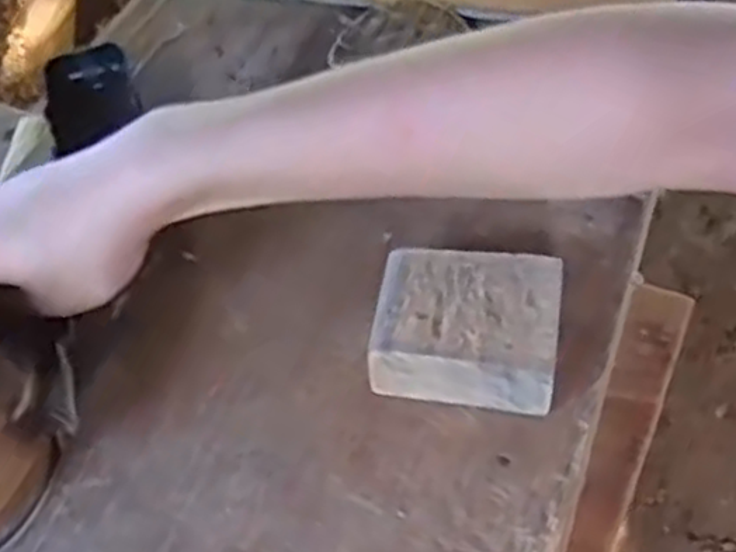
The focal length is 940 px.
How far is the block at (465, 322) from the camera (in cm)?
44.3
